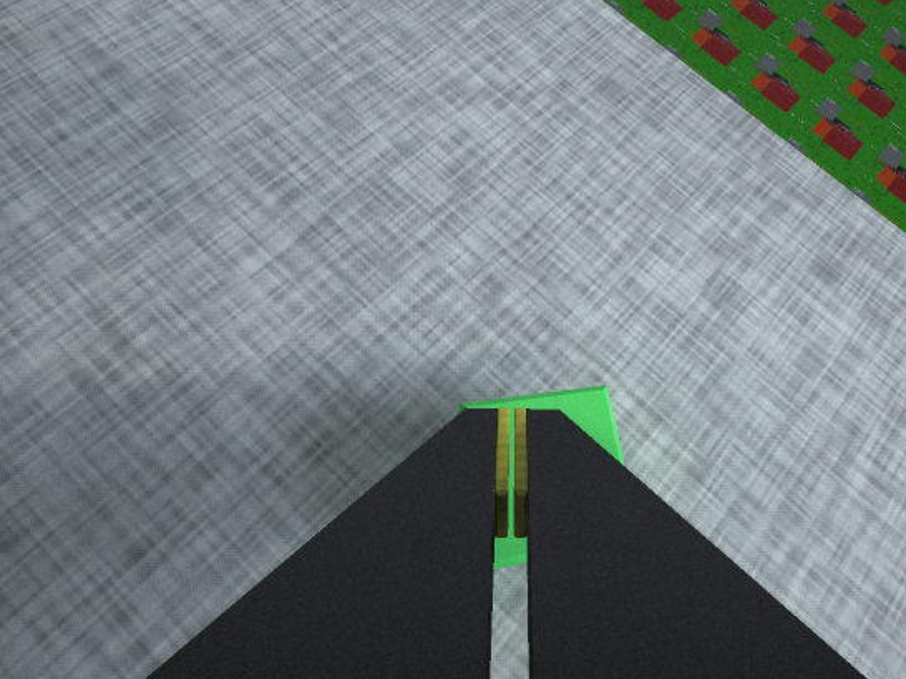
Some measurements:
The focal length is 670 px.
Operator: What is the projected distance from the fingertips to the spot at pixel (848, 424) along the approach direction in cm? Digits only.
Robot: 4.3
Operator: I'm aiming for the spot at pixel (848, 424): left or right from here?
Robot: right
